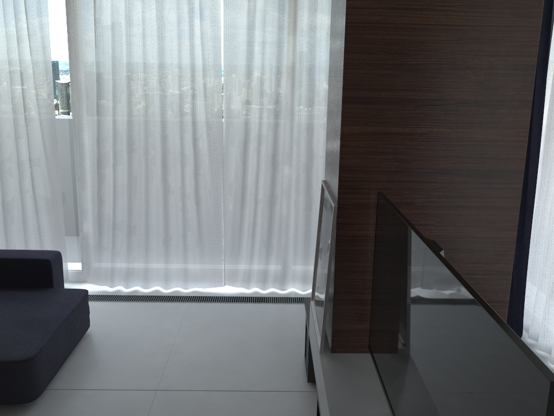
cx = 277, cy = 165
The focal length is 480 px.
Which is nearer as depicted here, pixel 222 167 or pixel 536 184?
pixel 536 184

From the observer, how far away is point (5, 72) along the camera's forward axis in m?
3.67

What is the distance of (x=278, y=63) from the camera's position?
3.55 m

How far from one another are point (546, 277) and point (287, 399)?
1.85 m

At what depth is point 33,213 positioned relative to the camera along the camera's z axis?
387 cm

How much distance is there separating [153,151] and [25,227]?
1224mm

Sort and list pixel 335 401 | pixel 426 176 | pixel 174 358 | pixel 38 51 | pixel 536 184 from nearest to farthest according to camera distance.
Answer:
pixel 335 401, pixel 426 176, pixel 174 358, pixel 536 184, pixel 38 51

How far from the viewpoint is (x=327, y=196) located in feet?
7.77

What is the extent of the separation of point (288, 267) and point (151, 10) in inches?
88.9

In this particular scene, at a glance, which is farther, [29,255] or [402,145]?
[29,255]

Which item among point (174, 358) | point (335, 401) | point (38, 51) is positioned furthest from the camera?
point (38, 51)

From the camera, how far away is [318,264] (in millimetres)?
2526

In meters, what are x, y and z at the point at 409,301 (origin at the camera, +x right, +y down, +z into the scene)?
(0.41, 0.43, 1.50)

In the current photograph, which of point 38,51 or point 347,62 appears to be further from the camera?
point 38,51

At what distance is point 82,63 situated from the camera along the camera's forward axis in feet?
11.7

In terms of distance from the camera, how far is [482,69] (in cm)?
196

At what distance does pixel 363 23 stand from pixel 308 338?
72.0 inches

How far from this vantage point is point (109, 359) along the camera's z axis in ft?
9.70

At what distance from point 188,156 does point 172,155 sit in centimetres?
12

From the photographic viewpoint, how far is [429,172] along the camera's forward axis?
6.68 feet

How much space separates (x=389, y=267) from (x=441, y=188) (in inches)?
20.0

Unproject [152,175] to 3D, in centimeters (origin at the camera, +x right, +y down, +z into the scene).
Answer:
(-98, 8, 376)

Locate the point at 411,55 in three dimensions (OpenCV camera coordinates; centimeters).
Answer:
(55, -45, 195)
